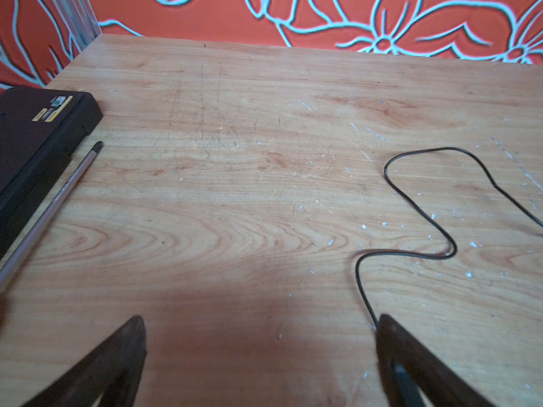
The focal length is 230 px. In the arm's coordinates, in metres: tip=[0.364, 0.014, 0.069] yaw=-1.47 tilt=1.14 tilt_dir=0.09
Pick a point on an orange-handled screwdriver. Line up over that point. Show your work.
Orange-handled screwdriver: pixel (38, 228)
Where the gripper would land: (257, 345)
Error right in the image ~ -0.167 m
Error up in the image ~ 0.070 m
Image right, in the arm's axes = (cos(yaw), sin(yaw)) = (cos(-1.47), sin(-1.47)) = (0.101, -0.995)
Image up, in the arm's axes = (-sin(yaw), cos(yaw)) = (0.995, 0.101)
Move = error right * image right + error up * image up = -0.167 * (0.101, -0.995) + 0.070 * (0.995, 0.101) = (0.053, 0.173) m
Target = tip + move = (0.364, 0.014) + (0.053, 0.173) = (0.417, 0.187) m
Length of the move = sqrt(0.053**2 + 0.173**2) = 0.181 m
Already lined up (within 0.02 m)? 0.181 >= 0.02, so no
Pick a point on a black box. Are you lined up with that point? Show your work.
Black box: pixel (0, 158)
Where the gripper would land: (257, 345)
Error right in the image ~ -0.210 m
Error up in the image ~ 0.118 m
Image right, in the arm's axes = (cos(yaw), sin(yaw)) = (cos(-1.47), sin(-1.47)) = (0.101, -0.995)
Image up, in the arm's axes = (-sin(yaw), cos(yaw)) = (0.995, 0.101)
Move = error right * image right + error up * image up = -0.210 * (0.101, -0.995) + 0.118 * (0.995, 0.101) = (0.096, 0.221) m
Target = tip + move = (0.364, 0.014) + (0.096, 0.221) = (0.460, 0.235) m
Length of the move = sqrt(0.096**2 + 0.221**2) = 0.241 m
Lined up (within 0.02 m)? 0.241 >= 0.02, so no
